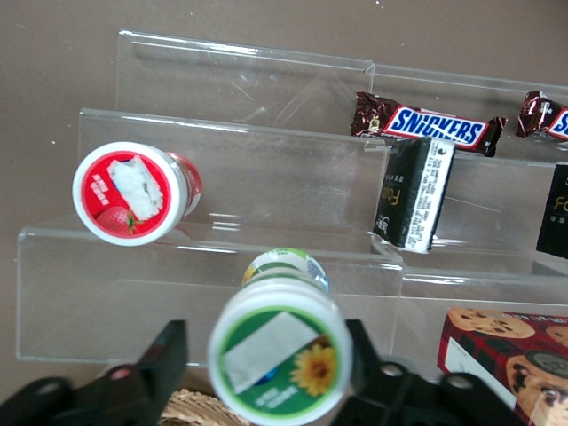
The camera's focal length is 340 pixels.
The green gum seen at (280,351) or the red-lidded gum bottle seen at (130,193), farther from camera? The red-lidded gum bottle
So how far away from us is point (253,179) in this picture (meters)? 0.345 m
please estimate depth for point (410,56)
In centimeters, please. 34.8 cm
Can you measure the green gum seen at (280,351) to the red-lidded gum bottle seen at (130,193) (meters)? 0.110 m
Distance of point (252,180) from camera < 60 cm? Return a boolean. True
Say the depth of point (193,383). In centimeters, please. 36.6 cm
